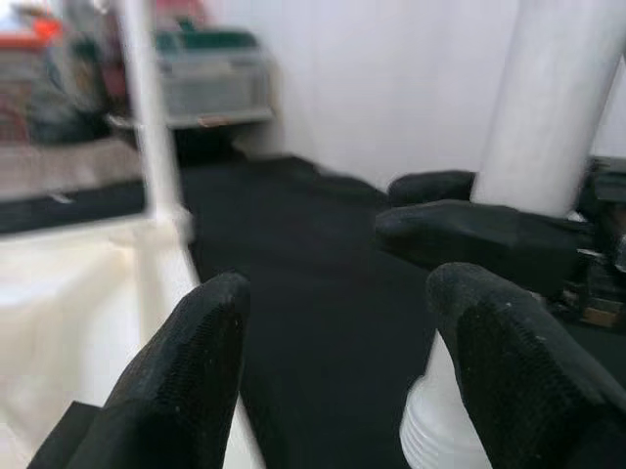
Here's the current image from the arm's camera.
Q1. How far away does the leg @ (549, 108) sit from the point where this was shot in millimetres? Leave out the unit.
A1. 149

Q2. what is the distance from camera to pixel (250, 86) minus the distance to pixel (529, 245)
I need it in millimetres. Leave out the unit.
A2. 893

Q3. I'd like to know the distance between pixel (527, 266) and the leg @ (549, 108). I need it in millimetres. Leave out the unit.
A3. 59

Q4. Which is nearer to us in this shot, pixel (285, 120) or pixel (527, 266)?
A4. pixel (527, 266)

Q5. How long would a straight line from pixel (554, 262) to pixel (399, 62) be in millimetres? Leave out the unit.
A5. 621

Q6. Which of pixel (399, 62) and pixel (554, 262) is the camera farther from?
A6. pixel (399, 62)

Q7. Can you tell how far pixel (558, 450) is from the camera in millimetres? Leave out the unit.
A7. 60

